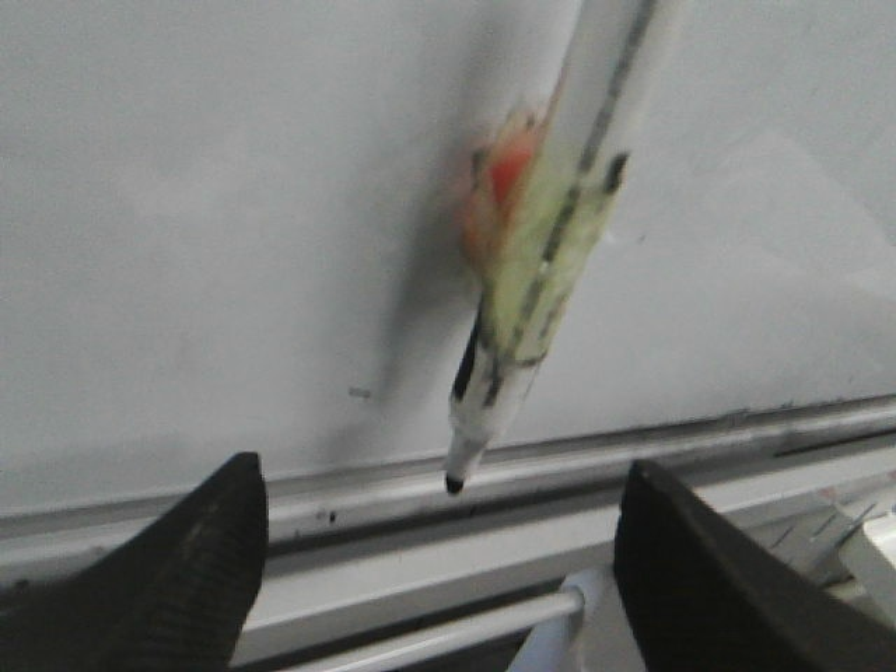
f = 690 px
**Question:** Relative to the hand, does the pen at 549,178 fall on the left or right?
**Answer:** Right for the pen at 549,178.

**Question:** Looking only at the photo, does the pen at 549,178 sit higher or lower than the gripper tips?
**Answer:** The pen at 549,178 is higher in the photo.

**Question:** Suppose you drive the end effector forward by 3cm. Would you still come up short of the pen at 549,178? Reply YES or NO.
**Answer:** NO

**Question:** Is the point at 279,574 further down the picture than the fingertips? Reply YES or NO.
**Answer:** YES.

